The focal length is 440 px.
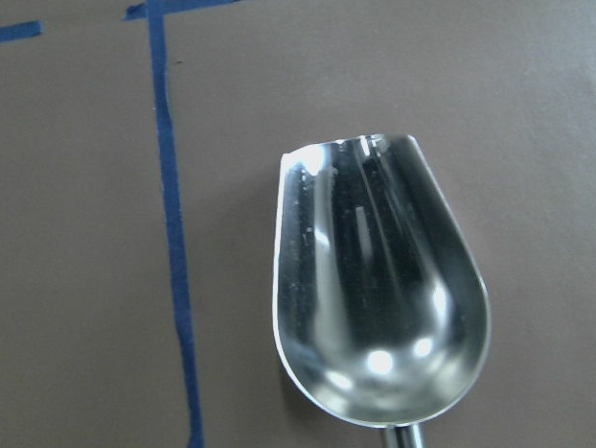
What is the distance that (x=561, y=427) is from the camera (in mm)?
232

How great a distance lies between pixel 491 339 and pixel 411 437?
68 millimetres

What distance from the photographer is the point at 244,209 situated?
257 millimetres

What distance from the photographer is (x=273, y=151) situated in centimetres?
26.0

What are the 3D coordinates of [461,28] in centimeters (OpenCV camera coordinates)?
(9.7, -11.6, 26.3)

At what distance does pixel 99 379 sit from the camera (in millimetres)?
249

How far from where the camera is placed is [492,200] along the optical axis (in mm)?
249

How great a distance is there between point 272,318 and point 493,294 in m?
0.123

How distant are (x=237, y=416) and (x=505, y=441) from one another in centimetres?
14.4

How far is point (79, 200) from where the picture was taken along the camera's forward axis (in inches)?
10.36

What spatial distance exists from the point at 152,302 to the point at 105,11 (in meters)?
0.183

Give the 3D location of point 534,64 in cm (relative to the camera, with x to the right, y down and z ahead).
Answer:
(13.8, -9.3, 25.8)

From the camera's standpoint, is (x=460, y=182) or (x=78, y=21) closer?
(x=460, y=182)

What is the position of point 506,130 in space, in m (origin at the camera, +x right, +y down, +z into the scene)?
(0.120, -0.054, 0.254)

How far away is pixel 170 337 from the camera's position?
9.84 inches

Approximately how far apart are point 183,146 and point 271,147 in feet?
0.172

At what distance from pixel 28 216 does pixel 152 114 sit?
0.095 m

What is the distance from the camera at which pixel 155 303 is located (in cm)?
25.3

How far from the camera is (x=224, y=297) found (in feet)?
0.823

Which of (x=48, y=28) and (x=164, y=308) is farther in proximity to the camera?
(x=48, y=28)
